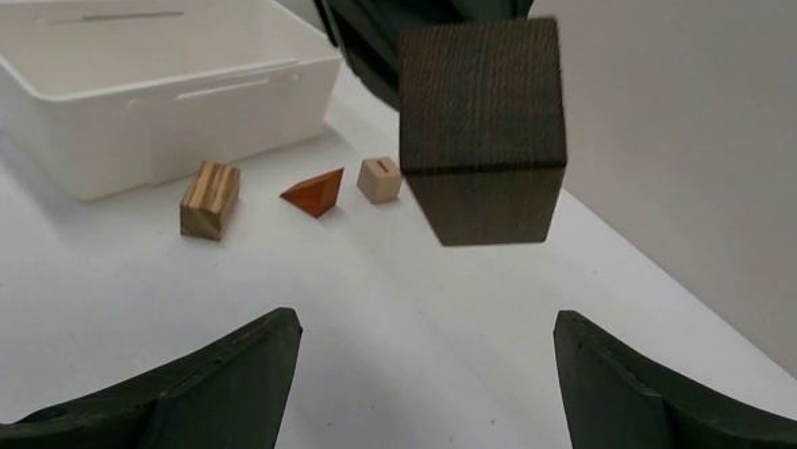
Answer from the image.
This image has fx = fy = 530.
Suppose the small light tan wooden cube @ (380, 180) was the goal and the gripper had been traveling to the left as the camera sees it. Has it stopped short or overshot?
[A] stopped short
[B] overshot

A

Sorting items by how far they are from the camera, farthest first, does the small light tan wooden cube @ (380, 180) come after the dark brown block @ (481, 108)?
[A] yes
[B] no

B

